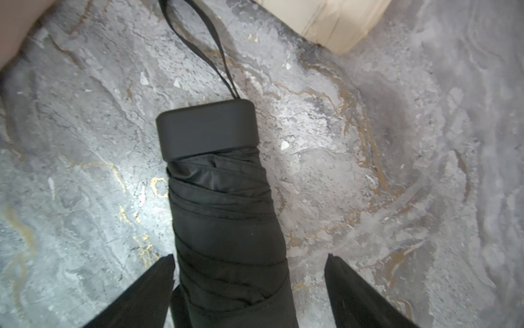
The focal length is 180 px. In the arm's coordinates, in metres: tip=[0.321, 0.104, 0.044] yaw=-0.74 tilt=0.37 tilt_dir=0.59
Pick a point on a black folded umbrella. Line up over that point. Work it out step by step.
Black folded umbrella: at (215, 170)
Where the gripper would land: (248, 233)
Error right in the picture: about -0.019 m
Error up in the picture: about 0.046 m
Picture right, in the arm's axes = (cos(yaw), sin(yaw)) = (cos(-0.74), sin(-0.74)) = (0.738, -0.674)
Picture up, in the arm's axes = (-sin(yaw), cos(yaw)) = (0.674, 0.738)
Move = error right * picture right + error up * picture up = -0.019 * (0.738, -0.674) + 0.046 * (0.674, 0.738) = (0.017, 0.047) m
Target = tip + move = (0.321, 0.104) + (0.017, 0.047) = (0.338, 0.151) m
Distance to move = sqrt(0.017^2 + 0.047^2) = 0.050 m
Lined up before the move (within 0.02 m)? 0.050 >= 0.02, so no
